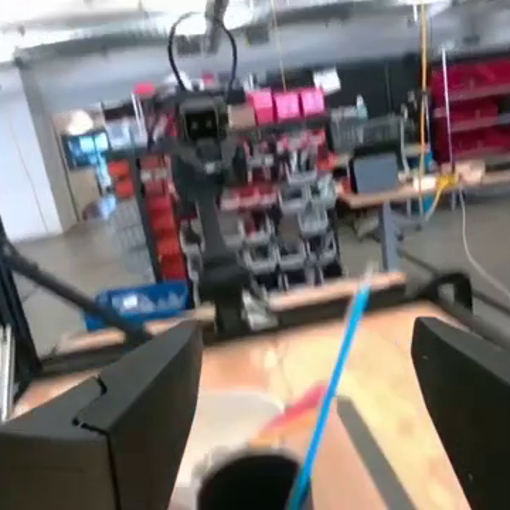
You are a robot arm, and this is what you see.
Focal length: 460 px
end-effector offset to the cup: 18 mm to the left, 215 mm down, 162 mm forward.
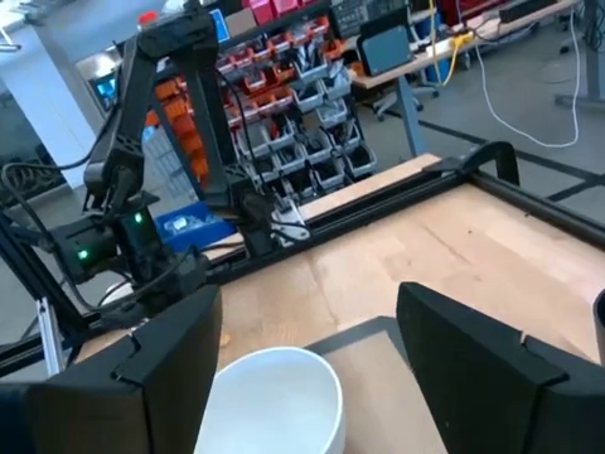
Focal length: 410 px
end-effector offset to the white bowl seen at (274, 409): 6 mm to the left, 257 mm down, 224 mm forward.
